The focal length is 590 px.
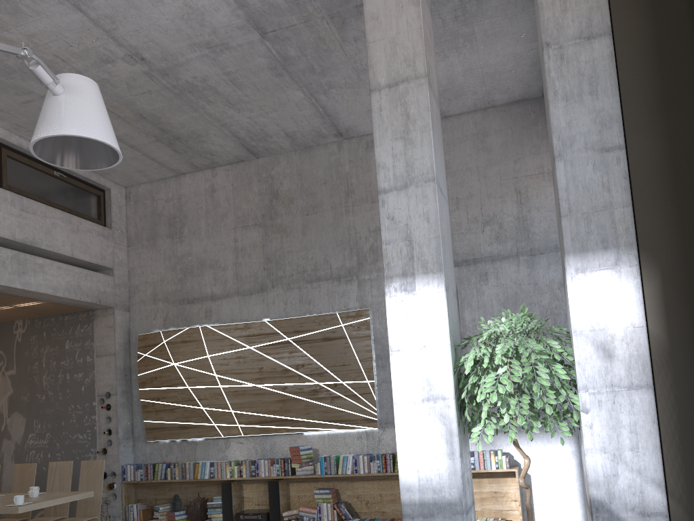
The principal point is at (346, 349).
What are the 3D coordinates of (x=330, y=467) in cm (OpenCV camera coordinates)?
(-20, 145, 732)

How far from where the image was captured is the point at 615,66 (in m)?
3.62

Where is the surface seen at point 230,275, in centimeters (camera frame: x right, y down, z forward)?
(-163, -104, 827)

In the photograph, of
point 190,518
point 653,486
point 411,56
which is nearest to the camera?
point 653,486

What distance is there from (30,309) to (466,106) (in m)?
6.38

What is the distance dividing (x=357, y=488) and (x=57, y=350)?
488 cm

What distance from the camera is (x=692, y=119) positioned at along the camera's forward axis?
346 centimetres

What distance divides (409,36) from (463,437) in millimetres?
2741

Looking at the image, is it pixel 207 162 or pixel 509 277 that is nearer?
pixel 509 277

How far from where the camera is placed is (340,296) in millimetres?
7727

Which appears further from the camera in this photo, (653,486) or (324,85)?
(324,85)

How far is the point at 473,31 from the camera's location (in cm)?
574

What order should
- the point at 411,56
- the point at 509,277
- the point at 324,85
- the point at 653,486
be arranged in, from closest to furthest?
the point at 653,486, the point at 411,56, the point at 324,85, the point at 509,277

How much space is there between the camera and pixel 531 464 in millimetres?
6839

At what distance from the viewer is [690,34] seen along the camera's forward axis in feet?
11.5

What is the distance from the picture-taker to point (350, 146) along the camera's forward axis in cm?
783

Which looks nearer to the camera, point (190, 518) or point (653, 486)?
point (653, 486)

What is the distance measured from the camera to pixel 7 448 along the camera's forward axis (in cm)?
892

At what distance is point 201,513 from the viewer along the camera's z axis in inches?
314

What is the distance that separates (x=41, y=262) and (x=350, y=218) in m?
3.89

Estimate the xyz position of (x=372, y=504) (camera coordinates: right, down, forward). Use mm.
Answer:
(316, 1917, 7394)

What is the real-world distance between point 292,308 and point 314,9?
366cm

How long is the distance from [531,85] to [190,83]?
150 inches
